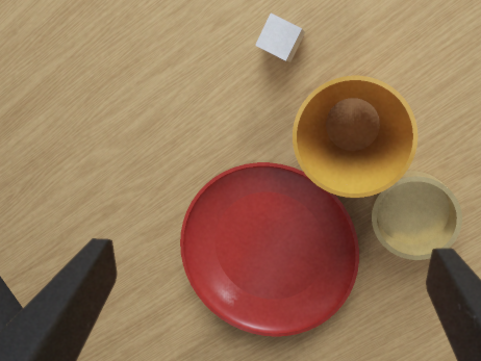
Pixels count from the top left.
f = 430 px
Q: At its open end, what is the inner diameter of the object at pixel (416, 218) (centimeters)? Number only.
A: 6.6
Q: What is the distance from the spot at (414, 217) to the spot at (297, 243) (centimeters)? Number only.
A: 11.2
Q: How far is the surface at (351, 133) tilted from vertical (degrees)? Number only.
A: 90
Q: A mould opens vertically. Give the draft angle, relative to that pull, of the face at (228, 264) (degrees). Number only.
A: 90
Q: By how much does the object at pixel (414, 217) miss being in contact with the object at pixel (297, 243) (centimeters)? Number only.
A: 1.6
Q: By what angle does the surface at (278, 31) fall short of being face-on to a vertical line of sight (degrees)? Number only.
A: 0
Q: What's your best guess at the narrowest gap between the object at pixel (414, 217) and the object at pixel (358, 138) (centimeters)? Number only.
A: 2.6
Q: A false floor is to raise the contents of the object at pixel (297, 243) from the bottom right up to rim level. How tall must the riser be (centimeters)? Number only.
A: 1.3
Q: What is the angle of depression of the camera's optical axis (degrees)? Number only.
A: 71
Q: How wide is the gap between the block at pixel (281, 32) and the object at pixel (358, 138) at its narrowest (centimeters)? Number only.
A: 4.8
